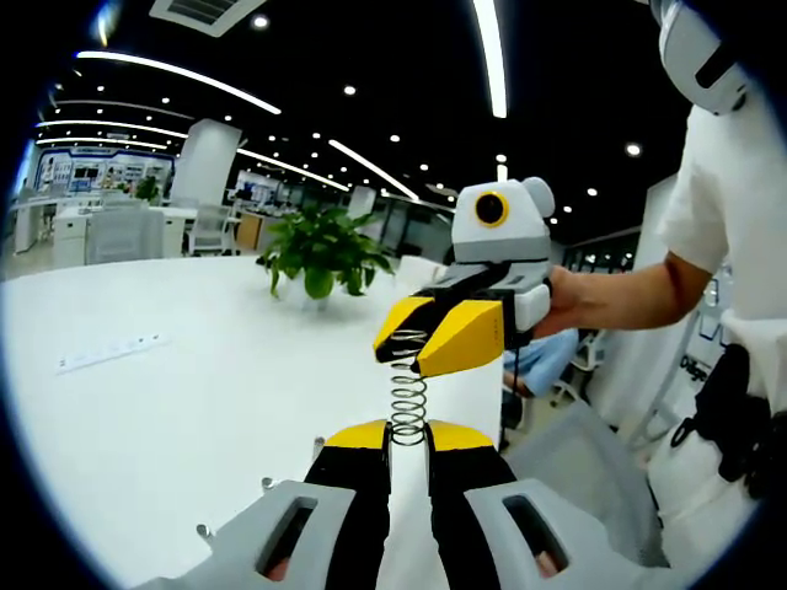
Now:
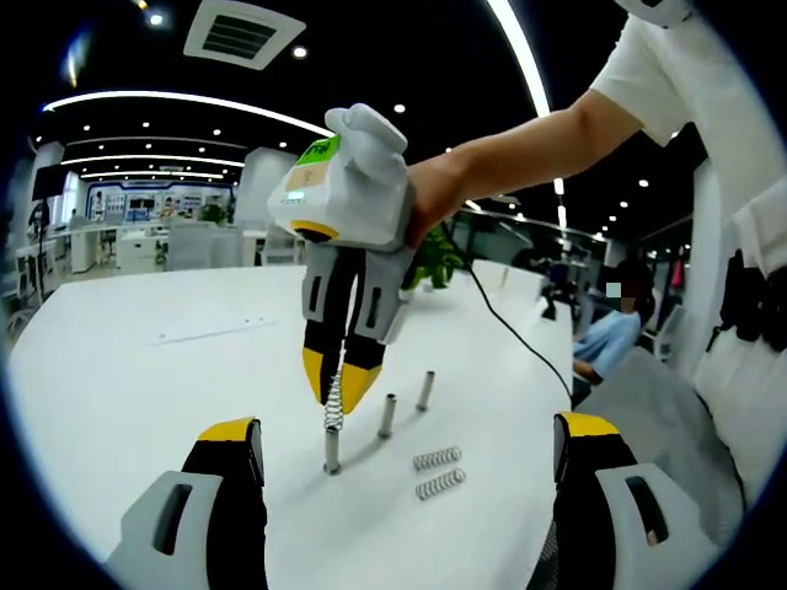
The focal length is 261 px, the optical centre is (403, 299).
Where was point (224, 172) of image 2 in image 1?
[168, 143]
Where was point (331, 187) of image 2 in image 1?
moved
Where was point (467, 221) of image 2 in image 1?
[404, 210]
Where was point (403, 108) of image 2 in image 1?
[354, 90]
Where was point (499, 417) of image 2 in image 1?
[408, 476]
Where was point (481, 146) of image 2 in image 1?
moved
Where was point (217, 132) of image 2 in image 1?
[165, 100]
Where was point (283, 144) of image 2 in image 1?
[228, 117]
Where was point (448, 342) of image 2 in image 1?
[358, 366]
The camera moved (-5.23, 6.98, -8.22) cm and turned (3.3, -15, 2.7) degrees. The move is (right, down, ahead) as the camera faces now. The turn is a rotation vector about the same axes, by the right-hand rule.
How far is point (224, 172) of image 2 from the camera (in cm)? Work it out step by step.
Same point in image 1: (168, 143)
Lens distortion: too large to triangulate
Depth ≈ 437.1 cm
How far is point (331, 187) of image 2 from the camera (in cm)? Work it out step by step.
Same point in image 1: it moved, so can't triangulate
Depth ≈ 10.8 cm
